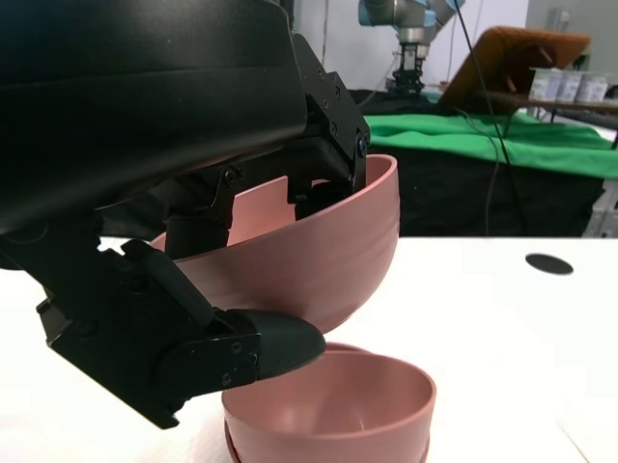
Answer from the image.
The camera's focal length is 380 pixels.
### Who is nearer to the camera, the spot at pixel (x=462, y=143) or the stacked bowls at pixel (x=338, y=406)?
the stacked bowls at pixel (x=338, y=406)

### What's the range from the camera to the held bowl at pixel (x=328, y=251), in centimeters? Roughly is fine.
roughly 13 cm

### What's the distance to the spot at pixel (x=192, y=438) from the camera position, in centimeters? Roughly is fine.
roughly 26 cm

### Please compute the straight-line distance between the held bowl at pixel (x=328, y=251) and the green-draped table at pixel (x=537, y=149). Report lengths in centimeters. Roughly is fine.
roughly 85 cm

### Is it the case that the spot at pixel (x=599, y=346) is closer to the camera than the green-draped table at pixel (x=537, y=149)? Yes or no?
yes

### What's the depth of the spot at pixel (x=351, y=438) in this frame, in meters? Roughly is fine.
roughly 0.17 m

